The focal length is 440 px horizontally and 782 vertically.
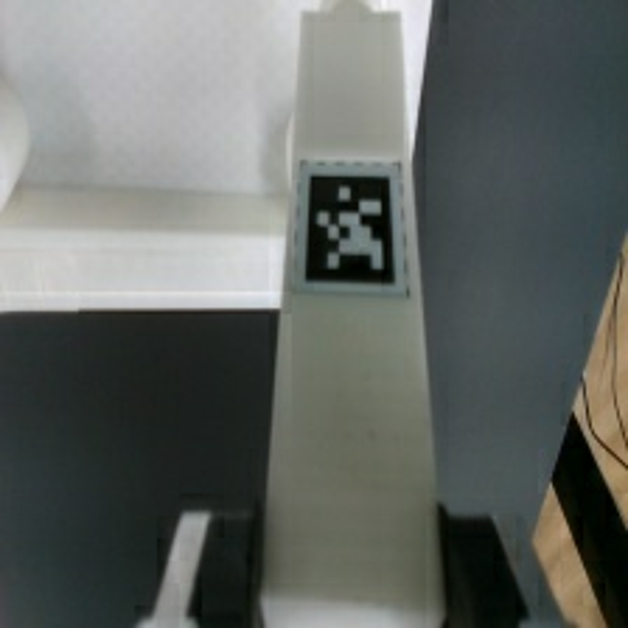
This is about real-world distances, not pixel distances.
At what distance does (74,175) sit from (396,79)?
0.187 metres

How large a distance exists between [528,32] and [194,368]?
8.87 inches

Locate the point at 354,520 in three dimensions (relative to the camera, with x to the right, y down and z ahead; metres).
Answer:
(0.006, 0.021, 0.079)

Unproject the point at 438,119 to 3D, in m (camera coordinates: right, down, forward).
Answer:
(0.068, -0.060, 0.250)

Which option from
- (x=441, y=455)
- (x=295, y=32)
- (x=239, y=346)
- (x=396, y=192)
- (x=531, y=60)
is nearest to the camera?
(x=396, y=192)

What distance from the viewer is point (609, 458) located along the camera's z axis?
4.510 feet

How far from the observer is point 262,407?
0.306 metres

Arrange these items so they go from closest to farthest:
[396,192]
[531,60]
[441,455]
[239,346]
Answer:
[396,192] → [531,60] → [239,346] → [441,455]

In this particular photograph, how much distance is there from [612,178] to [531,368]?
0.294 feet

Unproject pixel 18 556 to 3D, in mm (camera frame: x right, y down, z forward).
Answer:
(-221, 103, 326)

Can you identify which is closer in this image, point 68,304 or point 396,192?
point 396,192

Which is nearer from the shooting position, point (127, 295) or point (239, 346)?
point (127, 295)

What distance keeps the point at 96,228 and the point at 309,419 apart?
17.7cm

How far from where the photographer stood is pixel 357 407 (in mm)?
86

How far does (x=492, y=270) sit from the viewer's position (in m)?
0.290

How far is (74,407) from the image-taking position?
0.286 m

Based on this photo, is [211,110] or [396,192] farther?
[211,110]

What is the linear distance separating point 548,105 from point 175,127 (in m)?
0.208

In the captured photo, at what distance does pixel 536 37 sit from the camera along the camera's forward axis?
24.1 cm

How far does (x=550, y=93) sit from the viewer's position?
253mm

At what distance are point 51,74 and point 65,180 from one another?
1.23 inches

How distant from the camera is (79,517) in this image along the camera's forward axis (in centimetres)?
32.0

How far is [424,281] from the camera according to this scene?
0.287 meters
